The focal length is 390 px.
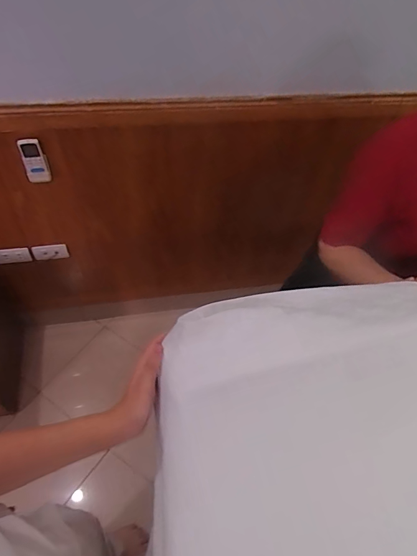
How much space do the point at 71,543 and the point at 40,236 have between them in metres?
0.972

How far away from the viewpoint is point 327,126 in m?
1.133

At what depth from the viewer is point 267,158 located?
3.954 ft

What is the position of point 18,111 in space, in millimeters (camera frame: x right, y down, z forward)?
(-467, -409, 960)

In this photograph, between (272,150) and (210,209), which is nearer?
(272,150)

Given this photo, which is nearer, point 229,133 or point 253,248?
point 229,133

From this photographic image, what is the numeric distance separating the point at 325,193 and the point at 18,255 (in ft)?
3.439

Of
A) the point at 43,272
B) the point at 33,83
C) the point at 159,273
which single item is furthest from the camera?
the point at 159,273

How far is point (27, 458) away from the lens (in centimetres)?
48.0

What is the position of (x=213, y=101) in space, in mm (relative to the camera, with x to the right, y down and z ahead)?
(14, -483, 1066)

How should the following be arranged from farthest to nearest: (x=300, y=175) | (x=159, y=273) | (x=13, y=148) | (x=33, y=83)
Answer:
(x=159, y=273)
(x=300, y=175)
(x=13, y=148)
(x=33, y=83)

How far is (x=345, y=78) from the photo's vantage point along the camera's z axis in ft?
3.868

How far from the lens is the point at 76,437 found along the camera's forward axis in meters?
0.498

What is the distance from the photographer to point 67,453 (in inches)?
19.55

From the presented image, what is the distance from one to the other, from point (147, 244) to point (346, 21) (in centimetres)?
89.8

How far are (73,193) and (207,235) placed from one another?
0.502m

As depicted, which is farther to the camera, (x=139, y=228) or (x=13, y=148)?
(x=139, y=228)

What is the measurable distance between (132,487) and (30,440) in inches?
40.01

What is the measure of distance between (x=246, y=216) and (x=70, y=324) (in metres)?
0.903

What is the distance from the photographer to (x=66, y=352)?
174.1 cm

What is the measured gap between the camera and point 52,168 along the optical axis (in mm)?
1087

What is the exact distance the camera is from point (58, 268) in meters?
1.429

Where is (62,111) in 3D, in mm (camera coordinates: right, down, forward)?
(-375, -428, 1006)
